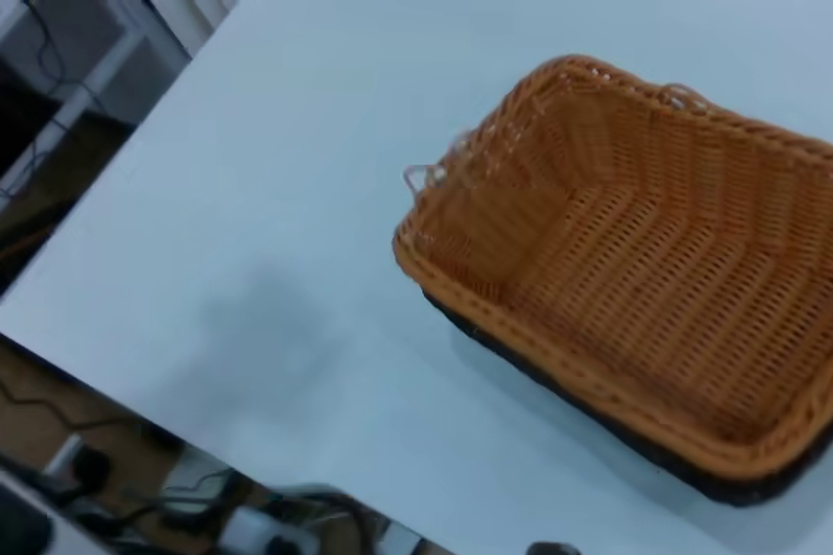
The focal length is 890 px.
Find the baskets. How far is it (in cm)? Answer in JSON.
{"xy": [690, 281], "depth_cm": 62.4}
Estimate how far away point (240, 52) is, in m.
0.923
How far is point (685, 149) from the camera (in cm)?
59.9
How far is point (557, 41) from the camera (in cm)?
78.6
